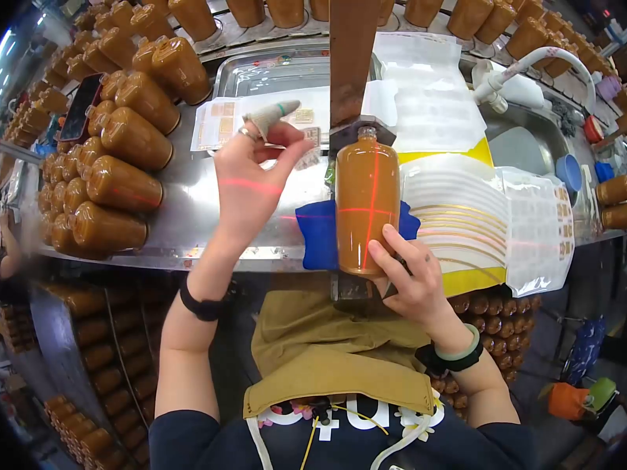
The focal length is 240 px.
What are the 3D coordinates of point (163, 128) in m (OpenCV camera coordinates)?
(-0.330, -0.228, 0.414)

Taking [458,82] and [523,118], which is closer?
[458,82]

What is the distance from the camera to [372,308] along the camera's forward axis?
0.473m

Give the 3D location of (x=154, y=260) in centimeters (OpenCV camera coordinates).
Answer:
(-33.4, 5.7, 42.4)

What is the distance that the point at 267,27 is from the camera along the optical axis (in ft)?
1.371

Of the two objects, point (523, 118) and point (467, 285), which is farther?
point (523, 118)

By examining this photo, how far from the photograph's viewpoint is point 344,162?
0.296m

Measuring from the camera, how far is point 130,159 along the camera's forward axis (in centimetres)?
32.8

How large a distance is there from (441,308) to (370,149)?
23.1cm

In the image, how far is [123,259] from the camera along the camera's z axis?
0.431 m

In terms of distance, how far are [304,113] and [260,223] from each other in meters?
0.278

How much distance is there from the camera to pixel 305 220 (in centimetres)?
37.0

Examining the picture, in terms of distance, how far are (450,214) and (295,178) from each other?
0.935 ft

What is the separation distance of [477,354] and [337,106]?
1.320 ft

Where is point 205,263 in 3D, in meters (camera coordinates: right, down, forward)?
(-0.117, 0.031, 0.241)

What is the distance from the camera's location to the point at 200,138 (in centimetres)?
40.4

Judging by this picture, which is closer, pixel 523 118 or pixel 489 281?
pixel 489 281

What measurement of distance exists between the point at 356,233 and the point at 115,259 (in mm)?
546

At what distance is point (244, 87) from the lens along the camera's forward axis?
16.60 inches

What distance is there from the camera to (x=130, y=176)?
330 mm

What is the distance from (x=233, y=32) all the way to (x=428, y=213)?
0.624 meters
